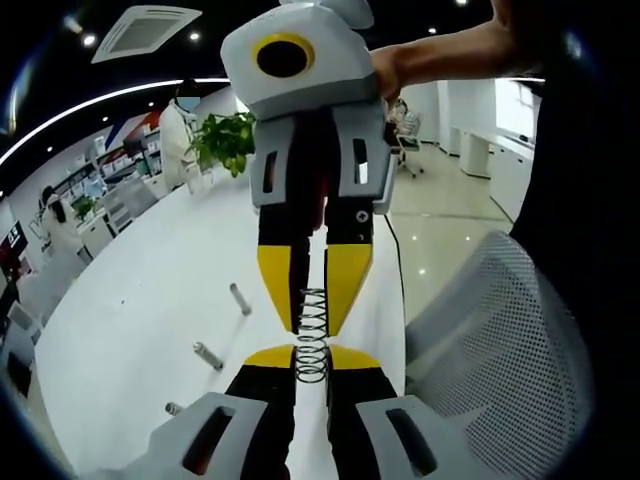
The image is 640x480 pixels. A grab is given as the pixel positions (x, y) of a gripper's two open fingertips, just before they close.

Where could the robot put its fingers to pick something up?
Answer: [[201, 368], [218, 347]]

